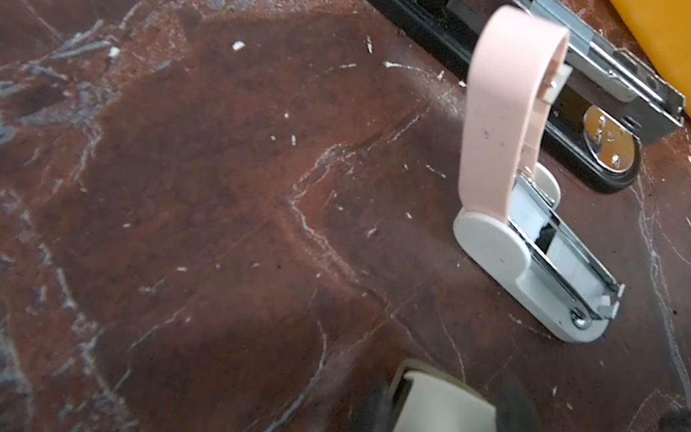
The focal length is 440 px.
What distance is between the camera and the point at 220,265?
127 millimetres

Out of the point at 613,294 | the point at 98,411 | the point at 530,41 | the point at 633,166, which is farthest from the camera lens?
the point at 633,166

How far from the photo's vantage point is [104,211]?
12.3cm

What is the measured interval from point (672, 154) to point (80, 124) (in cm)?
22.9

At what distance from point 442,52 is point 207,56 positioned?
7.8 cm

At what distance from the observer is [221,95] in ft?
0.45

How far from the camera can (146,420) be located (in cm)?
11.7

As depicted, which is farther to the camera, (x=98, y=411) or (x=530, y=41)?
(x=98, y=411)

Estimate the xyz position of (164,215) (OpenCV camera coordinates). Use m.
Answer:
(-0.044, -0.001, 0.126)

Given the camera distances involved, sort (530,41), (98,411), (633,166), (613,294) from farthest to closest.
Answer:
(633,166) → (613,294) → (98,411) → (530,41)

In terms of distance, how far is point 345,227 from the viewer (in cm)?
13.7

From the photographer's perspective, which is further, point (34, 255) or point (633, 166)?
point (633, 166)

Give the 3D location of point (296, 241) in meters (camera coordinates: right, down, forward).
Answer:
(-0.012, 0.006, 0.133)

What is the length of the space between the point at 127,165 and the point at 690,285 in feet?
0.69

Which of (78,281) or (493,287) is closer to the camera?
(78,281)

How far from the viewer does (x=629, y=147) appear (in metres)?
0.17

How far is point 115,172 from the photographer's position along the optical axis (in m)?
0.13

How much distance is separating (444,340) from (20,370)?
0.324 ft

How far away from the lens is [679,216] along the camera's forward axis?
0.584 ft

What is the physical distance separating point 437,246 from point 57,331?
0.10 m

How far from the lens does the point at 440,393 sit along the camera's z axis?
105 mm

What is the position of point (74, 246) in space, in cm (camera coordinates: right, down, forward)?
(-6.0, 0.5, 12.0)

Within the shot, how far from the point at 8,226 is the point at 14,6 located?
0.05m
